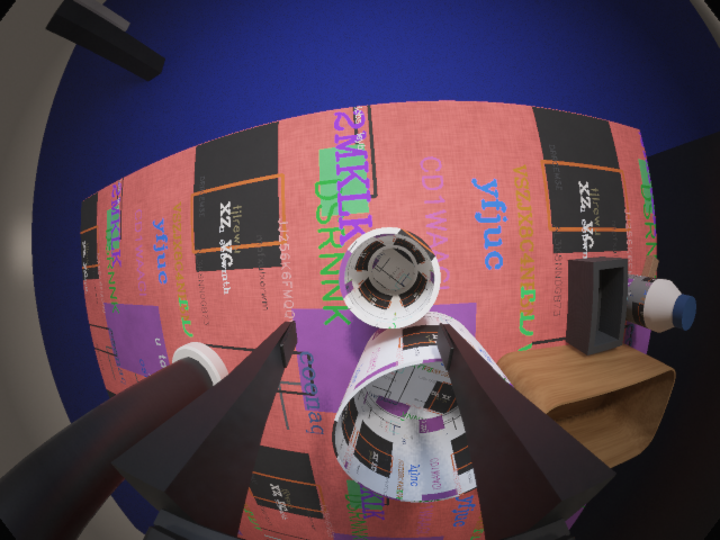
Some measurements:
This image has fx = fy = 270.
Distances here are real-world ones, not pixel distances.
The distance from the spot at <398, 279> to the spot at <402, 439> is 0.154 metres.
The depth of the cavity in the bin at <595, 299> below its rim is 0.037 metres.
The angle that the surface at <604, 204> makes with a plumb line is 90 degrees.
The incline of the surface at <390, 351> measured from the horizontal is 90 degrees.
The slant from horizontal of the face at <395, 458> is 90 degrees.
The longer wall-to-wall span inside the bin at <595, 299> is 0.073 metres.
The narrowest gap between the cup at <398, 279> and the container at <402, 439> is 0.011 metres.
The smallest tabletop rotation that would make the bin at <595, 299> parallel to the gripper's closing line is 84 degrees.
